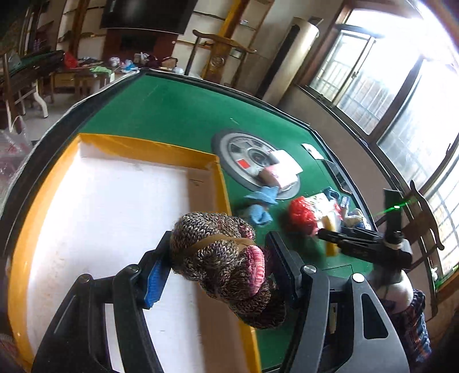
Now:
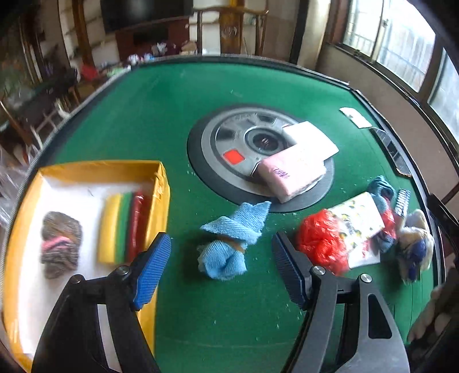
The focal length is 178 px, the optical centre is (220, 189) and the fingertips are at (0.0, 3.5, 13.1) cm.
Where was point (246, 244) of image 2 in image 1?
[268, 208]
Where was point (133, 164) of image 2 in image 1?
[193, 151]
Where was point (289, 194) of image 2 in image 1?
[281, 187]
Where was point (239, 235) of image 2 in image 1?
[267, 201]
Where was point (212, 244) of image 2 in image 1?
[253, 205]
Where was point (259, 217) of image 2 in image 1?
[273, 194]
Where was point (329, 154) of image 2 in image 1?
[298, 171]
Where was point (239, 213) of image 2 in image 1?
[264, 191]
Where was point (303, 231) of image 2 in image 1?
[292, 206]
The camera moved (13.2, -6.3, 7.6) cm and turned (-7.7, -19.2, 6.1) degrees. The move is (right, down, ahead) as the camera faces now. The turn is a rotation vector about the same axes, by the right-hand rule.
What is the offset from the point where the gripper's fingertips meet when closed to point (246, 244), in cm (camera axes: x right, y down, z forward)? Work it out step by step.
Match in image 1: (268, 208)
Lens distortion: small
Corrected for the turn = (268, 208) rotated by (7.7, 19.2, -6.1) degrees = (342, 175)
Disparity in x = 342 - 246 = 96 px
Pixels from centre = 342 - 220 = 122 px
Depth = (focal length * move right - pixels from centre * move ahead) / disparity = (178 * 13.2 - 122 * 7.6) / 96 = (2349.6 - 927.2) / 96 = 1422.4 / 96 = 14.8 cm
Right of the camera ≈ 2.3 cm
Down from the camera ≈ 4.9 cm
Offset = (right, down, depth) - fingertips = (2.3, 4.9, 14.8) - (0.0, 3.5, 13.1) = (2.3, 1.4, 1.7) cm
If I closed now, would that point be between the fingertips? maybe
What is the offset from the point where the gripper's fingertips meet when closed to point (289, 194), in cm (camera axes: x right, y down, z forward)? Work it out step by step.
Match in image 1: (281, 187)
Lens distortion: small
Corrected for the turn = (281, 187) rotated by (7.7, 19.2, -6.1) degrees = (359, 148)
Disparity in x = 359 - 289 = 70 px
Pixels from centre = 359 - 220 = 139 px
Depth = (focal length * move right - pixels from centre * move ahead) / disparity = (178 * 13.2 - 139 * 7.6) / 70 = (2349.6 - 1056.4) / 70 = 1293.2 / 70 = 18.5 cm
Right of the camera ≈ 7.6 cm
Down from the camera ≈ 0.6 cm
Offset = (right, down, depth) - fingertips = (7.6, 0.6, 18.5) - (0.0, 3.5, 13.1) = (7.6, -2.9, 5.4) cm
If I closed now, would that point be between the fingertips? no
